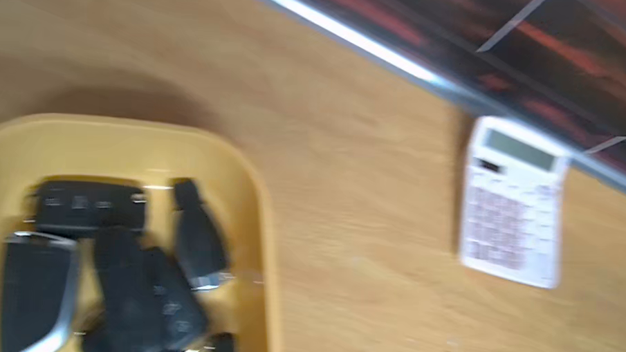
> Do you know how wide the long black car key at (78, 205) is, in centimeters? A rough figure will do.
4 centimeters
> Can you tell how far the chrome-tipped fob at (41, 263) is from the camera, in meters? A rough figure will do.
0.29 meters
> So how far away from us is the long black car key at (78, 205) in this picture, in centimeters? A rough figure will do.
31 centimeters
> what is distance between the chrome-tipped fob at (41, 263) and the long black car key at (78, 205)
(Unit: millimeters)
41 millimeters
